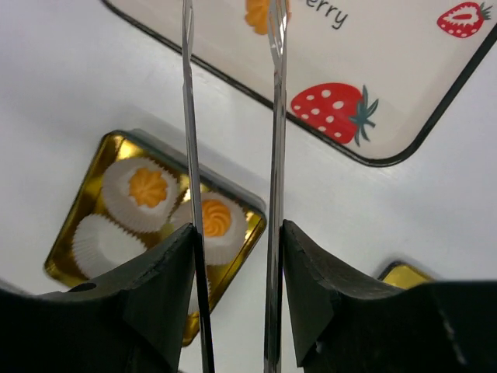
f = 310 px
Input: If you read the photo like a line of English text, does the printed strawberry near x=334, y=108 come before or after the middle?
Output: after
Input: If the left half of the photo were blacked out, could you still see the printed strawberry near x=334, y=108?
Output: yes
